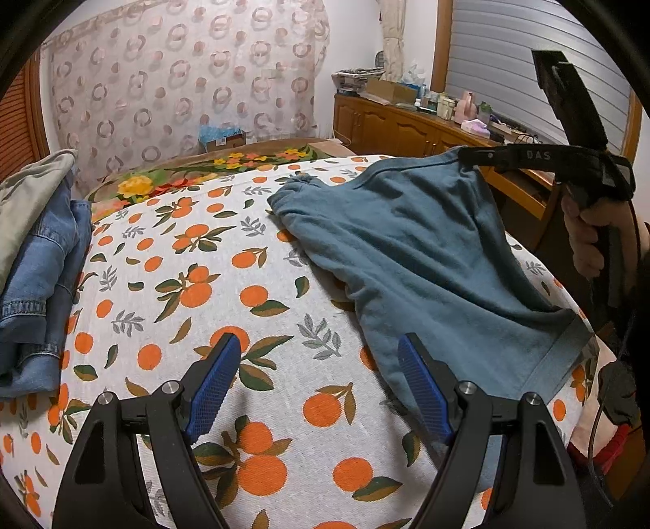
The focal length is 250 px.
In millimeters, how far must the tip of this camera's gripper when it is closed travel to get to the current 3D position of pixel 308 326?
33

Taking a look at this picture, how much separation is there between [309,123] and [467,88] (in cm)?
131.0

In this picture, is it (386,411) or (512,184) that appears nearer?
(386,411)

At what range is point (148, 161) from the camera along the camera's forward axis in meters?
1.46

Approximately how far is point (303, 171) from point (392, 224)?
0.596 feet

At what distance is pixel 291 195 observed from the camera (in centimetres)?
23.9

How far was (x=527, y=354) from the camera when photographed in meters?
0.14

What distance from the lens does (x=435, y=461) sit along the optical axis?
0.329 feet

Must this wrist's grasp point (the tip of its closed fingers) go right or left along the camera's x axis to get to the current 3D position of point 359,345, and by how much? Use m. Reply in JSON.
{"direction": "right", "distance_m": 0.026}

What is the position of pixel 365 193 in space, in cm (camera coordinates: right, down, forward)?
(4.6, -7.9, 23.8)

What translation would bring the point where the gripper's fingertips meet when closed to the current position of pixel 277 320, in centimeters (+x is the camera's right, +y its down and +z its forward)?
(-2.8, -0.4, 3.4)

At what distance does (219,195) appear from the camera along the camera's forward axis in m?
0.28

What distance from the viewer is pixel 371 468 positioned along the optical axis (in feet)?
0.33

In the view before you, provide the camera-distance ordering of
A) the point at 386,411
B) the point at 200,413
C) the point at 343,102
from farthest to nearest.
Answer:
the point at 343,102
the point at 386,411
the point at 200,413

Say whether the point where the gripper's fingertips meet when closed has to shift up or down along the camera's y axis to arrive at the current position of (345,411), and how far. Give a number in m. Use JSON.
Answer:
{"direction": "down", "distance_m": 0.042}

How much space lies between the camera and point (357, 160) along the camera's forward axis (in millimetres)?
377

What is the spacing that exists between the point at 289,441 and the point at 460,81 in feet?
6.68

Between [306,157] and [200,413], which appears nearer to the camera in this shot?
[200,413]

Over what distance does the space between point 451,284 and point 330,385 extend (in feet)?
0.39

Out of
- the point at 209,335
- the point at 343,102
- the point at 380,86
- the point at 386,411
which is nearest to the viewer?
the point at 386,411

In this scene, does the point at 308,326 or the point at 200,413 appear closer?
the point at 200,413

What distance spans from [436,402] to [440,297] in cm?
11.6

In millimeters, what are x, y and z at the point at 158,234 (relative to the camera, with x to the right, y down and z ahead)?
(-167, -41, 221)

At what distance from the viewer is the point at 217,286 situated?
0.592ft

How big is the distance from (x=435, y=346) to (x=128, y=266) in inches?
10.39

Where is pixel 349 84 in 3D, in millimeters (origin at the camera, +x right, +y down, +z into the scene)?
(247, -1528, 1606)

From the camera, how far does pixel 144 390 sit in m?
0.12
